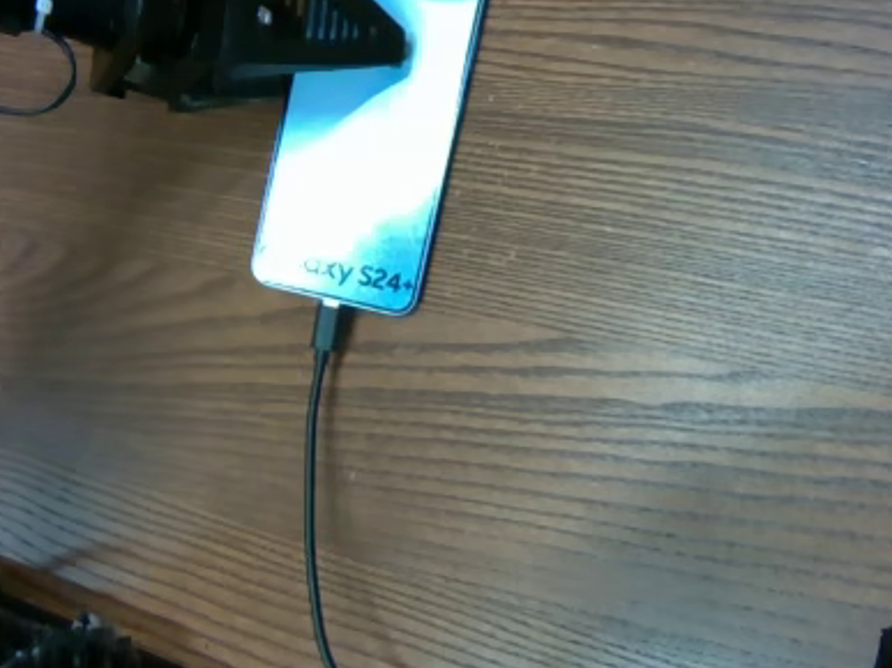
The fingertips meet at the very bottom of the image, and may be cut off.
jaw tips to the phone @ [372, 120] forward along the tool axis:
28 cm.
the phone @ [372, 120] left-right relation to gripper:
Left.
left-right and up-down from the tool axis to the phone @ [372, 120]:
Left: 6 cm, then up: 4 cm.
